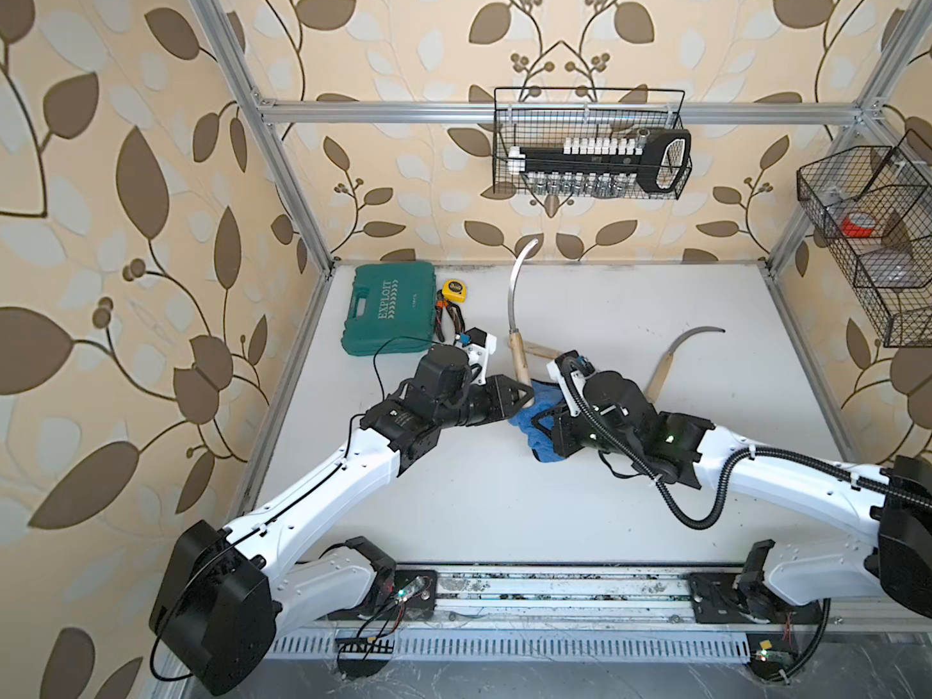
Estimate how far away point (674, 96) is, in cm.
89.4
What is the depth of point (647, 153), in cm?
83.7
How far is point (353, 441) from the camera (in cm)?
54.6
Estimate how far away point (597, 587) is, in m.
0.77
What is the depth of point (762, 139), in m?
0.99
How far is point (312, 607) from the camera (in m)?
0.54
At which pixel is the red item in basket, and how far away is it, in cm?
(849, 229), 82.8 cm
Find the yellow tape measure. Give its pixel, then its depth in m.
(454, 289), 1.146 m
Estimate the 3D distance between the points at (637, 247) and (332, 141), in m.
0.77
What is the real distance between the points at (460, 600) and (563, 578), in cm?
17.1
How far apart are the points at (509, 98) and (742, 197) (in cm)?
59.2
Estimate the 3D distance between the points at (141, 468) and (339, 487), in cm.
40.1
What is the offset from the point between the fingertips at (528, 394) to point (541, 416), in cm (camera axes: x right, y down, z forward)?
2.0, 3.0, -2.9
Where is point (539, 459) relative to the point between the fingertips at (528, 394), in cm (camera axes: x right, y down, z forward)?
1.9, 11.4, 2.3
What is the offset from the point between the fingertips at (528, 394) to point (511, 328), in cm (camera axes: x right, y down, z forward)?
-2.9, -11.0, 3.3
